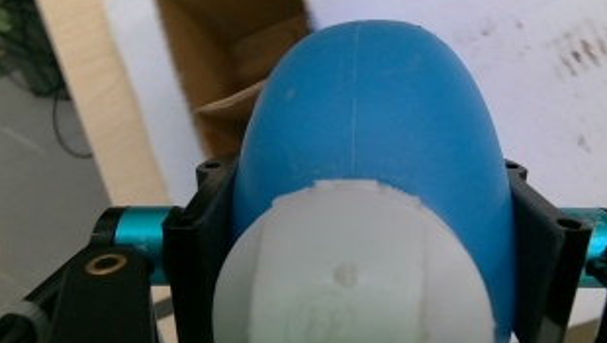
The camera is separated from the spot at (159, 57) by 478 mm.
Seen from the camera, the spot at (173, 263) lies at a depth of 80 mm.
As the crow flies, the box seen at (226, 49) to the blue bottle seen at (374, 138) is 378 mm.
The depth of the white sheet seen at (512, 0) is 399 mm.
Seen from the camera, of the box seen at (226, 49) and the blue bottle seen at (374, 138) the further one is the box.
